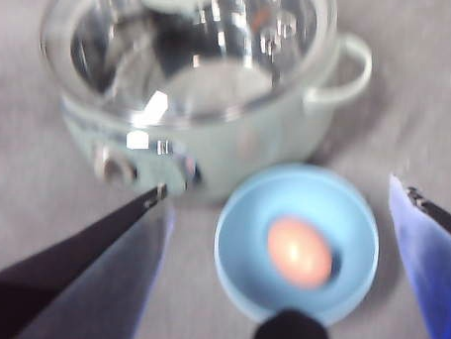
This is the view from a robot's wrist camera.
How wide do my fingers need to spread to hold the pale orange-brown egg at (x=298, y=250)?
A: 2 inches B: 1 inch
A
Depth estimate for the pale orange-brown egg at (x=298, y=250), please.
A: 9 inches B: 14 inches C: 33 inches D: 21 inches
B
